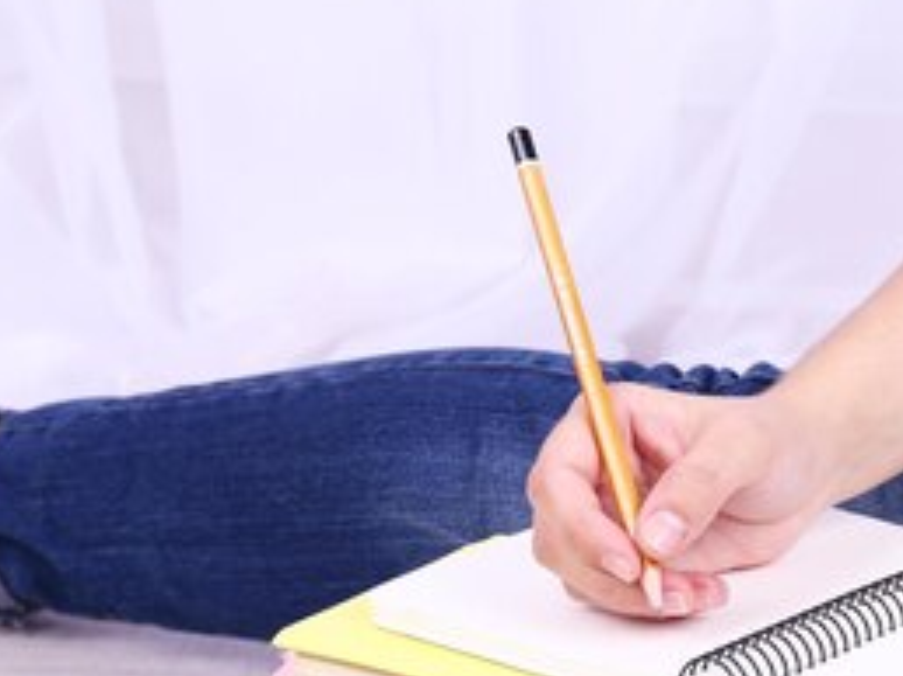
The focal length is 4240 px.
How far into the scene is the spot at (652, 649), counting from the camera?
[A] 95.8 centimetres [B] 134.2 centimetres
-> [B] 134.2 centimetres
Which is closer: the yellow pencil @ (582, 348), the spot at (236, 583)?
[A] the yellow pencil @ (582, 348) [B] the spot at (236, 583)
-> [A] the yellow pencil @ (582, 348)
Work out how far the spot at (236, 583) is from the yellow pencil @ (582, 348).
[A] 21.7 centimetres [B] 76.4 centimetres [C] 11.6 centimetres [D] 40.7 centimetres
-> [D] 40.7 centimetres
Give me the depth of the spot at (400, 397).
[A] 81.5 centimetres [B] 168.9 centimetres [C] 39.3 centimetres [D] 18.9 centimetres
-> [B] 168.9 centimetres
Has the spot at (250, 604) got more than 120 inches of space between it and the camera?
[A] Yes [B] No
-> [B] No
